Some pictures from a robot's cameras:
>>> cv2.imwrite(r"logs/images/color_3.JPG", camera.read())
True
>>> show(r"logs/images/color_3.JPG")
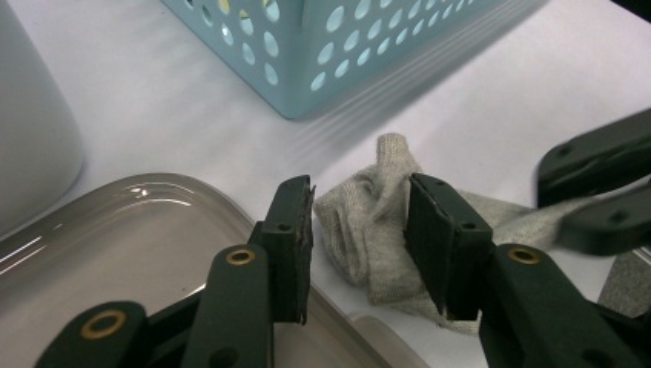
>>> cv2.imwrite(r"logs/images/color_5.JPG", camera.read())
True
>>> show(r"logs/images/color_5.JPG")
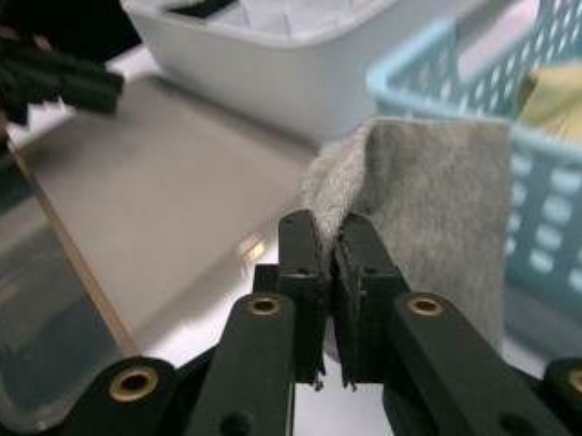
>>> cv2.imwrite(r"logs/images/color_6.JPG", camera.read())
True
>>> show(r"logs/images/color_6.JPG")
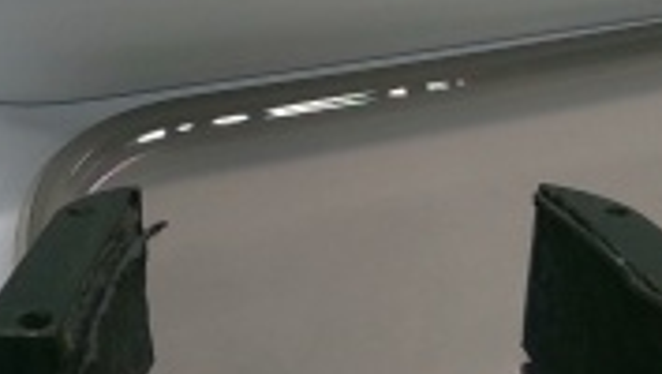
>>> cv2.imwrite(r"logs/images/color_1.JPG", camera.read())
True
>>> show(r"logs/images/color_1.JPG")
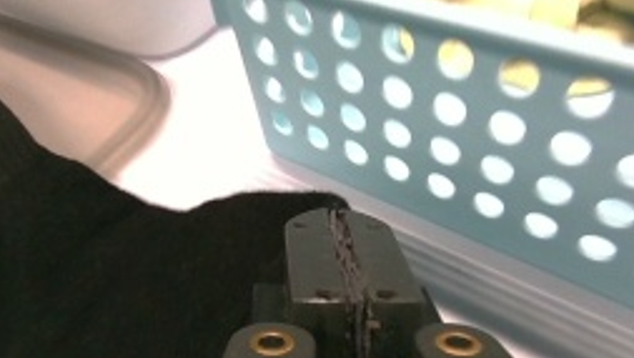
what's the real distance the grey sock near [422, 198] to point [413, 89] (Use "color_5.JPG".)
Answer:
89 millimeters
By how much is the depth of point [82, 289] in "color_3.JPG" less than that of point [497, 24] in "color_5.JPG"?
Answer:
228 millimeters
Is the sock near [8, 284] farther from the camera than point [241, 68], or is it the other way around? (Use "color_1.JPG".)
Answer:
point [241, 68]
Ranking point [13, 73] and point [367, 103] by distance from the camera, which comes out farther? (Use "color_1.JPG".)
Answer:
point [13, 73]
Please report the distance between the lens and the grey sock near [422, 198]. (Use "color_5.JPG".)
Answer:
115 millimeters
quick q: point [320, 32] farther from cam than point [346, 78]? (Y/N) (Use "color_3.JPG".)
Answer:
N
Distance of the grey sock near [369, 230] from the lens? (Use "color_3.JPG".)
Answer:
100 millimeters
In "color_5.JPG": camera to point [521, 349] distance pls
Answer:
157 millimeters
